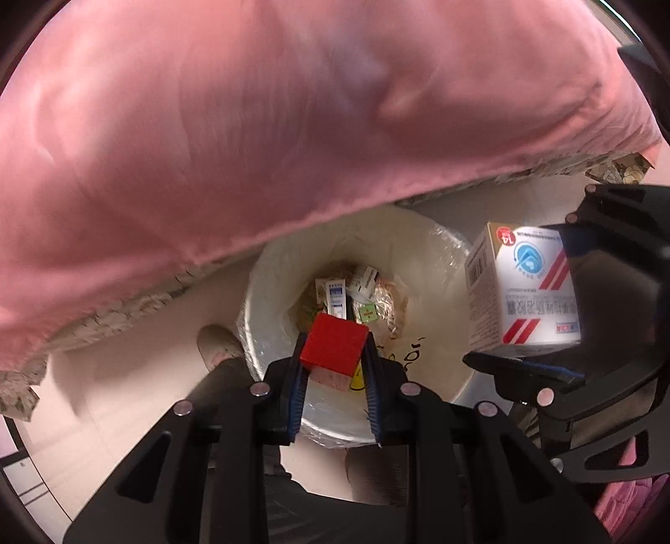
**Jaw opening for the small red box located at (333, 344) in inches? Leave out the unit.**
0.8

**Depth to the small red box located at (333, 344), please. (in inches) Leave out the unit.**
3.5

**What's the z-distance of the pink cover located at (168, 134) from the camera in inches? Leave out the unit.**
2.0

